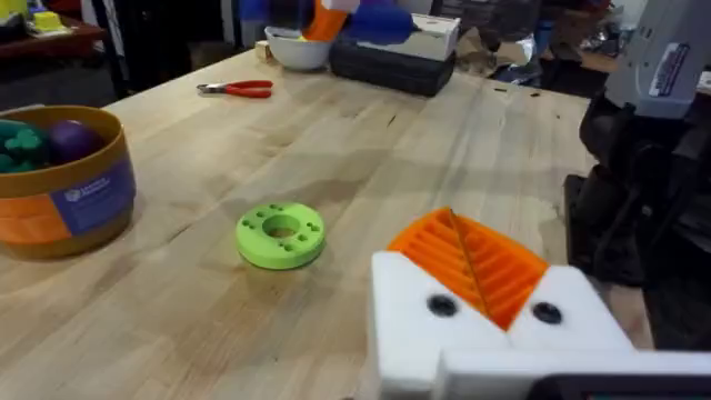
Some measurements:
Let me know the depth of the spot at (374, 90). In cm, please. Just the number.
80.4
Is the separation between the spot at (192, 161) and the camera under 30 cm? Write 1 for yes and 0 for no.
0
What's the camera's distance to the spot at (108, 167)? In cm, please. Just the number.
36.1
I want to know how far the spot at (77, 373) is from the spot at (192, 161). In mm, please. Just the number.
304
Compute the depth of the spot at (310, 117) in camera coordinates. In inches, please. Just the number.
26.7
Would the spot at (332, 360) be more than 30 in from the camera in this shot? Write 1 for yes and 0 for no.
0
